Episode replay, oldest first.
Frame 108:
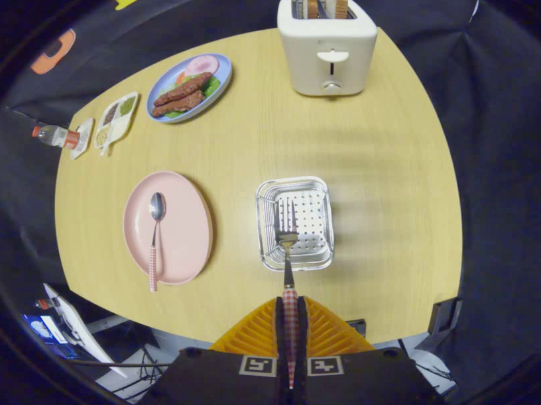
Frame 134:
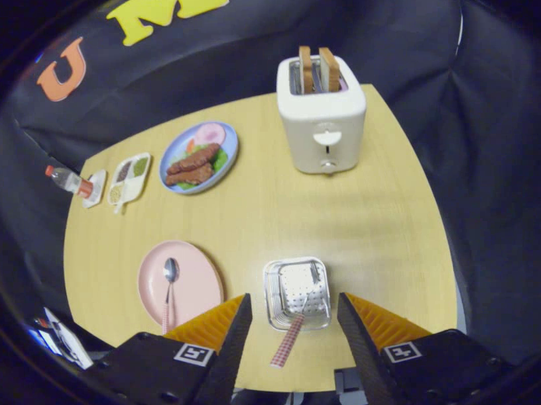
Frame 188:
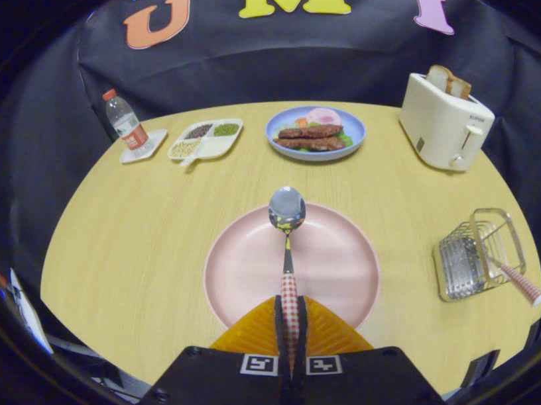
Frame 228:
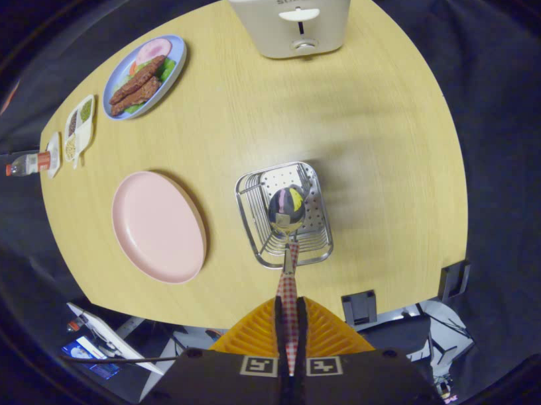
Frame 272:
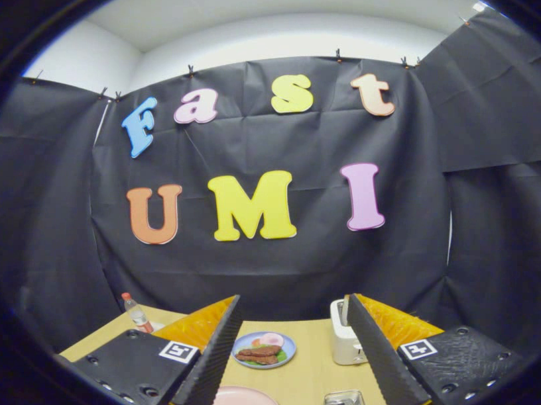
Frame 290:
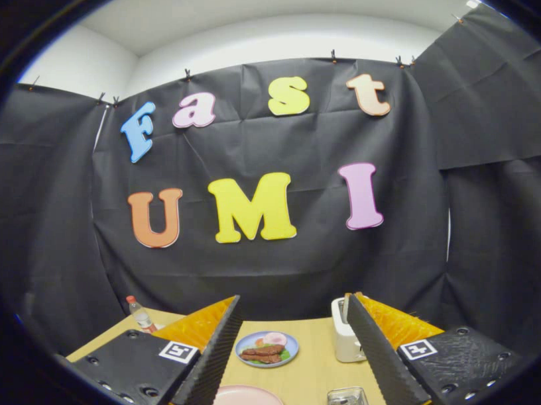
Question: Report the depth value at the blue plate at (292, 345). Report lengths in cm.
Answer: 52.6

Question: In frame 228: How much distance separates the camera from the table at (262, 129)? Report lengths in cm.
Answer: 27.8

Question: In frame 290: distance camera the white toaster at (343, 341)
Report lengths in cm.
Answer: 37.8

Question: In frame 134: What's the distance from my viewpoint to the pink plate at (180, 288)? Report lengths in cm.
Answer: 35.1

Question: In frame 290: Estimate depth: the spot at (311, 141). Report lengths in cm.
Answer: 84.9

